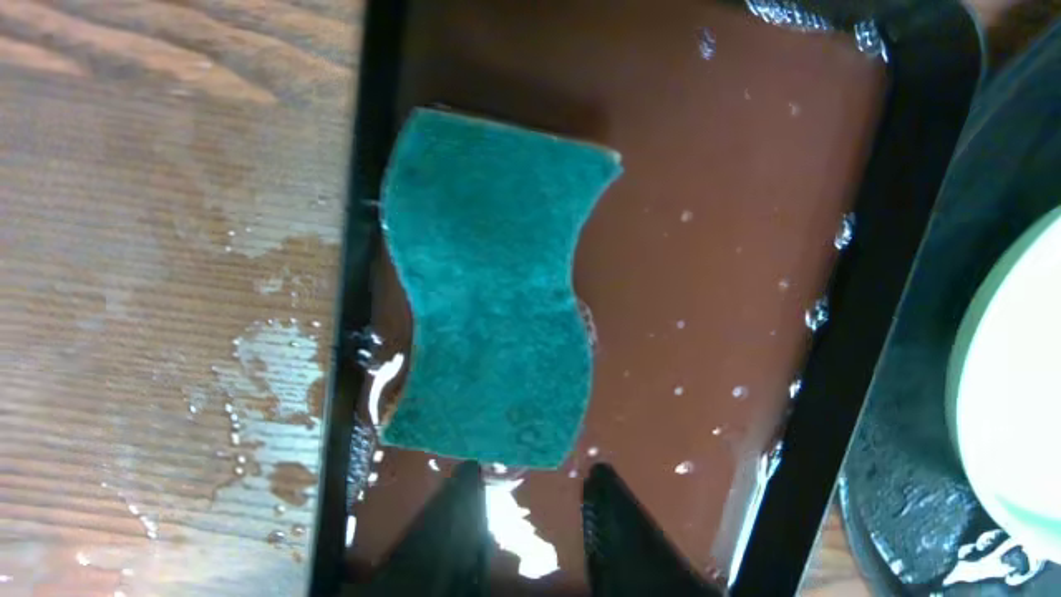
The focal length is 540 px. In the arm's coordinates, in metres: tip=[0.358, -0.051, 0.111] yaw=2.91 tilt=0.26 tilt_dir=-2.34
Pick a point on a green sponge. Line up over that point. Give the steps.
Green sponge: pixel (496, 307)
Spot straight below the gripper: (497, 337)
Gap right in the picture: about 0.000 m
Gap up in the picture: about 0.010 m
Picture right, in the arm's axes = (cos(yaw), sin(yaw)) = (cos(2.91), sin(2.91)) = (-0.973, 0.230)
Picture up, in the arm's axes = (-sin(yaw), cos(yaw)) = (-0.230, -0.973)
Move = gap right * picture right + gap up * picture up = 0.000 * (-0.973, 0.230) + 0.010 * (-0.230, -0.973) = (-0.002, -0.010) m
Goal = tip + move = (0.358, -0.051) + (-0.002, -0.010) = (0.356, -0.061) m
Distance to move = sqrt((-0.002)^2 + (-0.010)^2) = 0.010 m
Lined up already (within 0.02 m)? 0.010 < 0.02, so yes
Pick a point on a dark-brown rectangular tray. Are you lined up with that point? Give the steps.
Dark-brown rectangular tray: pixel (713, 249)
Spot straight below the gripper: (497, 337)
Gap right in the picture: about 0.085 m
Gap up in the picture: about 0.025 m
Picture right, in the arm's axes = (cos(yaw), sin(yaw)) = (cos(2.91), sin(2.91)) = (-0.973, 0.230)
Picture up, in the arm's axes = (-sin(yaw), cos(yaw)) = (-0.230, -0.973)
Move = gap right * picture right + gap up * picture up = 0.085 * (-0.973, 0.230) + 0.025 * (-0.230, -0.973) = (-0.088, -0.005) m
Goal = tip + move = (0.358, -0.051) + (-0.088, -0.005) = (0.270, -0.056) m
Distance to move = sqrt((-0.088)^2 + (-0.005)^2) = 0.088 m
Lined up (within 0.02 m)? 0.088 >= 0.02, so no
